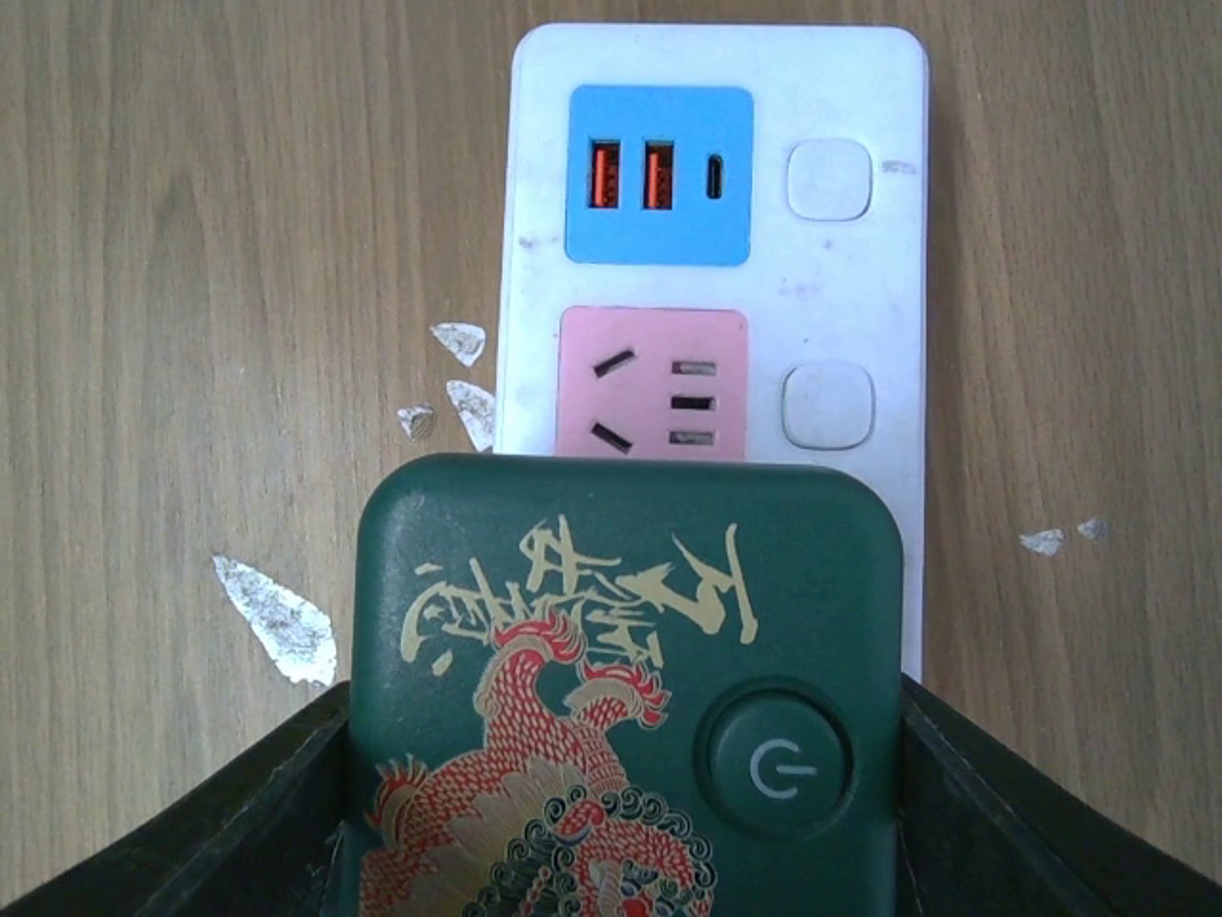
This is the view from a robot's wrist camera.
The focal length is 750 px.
Q1. Compute the depth of the white button in camera coordinates.
A1. 13.5 cm

Q2. Compute the depth of the blue USB panel in camera coordinates.
A2. 13.7 cm

Q3. Compute the depth of the pink socket in camera coordinates.
A3. 13.4 cm

Q4. Compute the depth of the dark green adapter in camera coordinates.
A4. 7.3 cm

Q5. how wide would u say the white button is
A5. 1.5 cm

Q6. need width of the blue USB panel
A6. 3.4 cm

Q7. dist the white button located at [831, 182] to the pink socket located at [650, 383]?
A7. 4.9 cm

